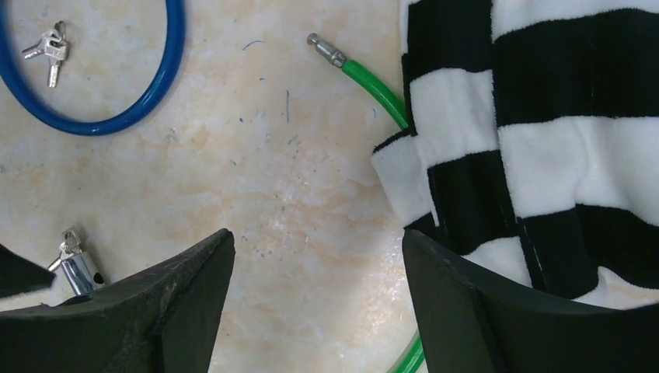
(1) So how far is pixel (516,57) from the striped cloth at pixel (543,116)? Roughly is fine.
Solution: 4 cm
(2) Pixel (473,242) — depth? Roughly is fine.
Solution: 21 cm
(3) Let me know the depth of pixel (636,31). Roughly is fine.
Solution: 17 cm
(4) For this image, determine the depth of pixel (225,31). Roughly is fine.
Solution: 26 cm
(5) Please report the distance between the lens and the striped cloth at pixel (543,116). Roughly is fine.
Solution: 19 cm
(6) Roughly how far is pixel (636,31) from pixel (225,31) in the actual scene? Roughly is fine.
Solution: 26 cm
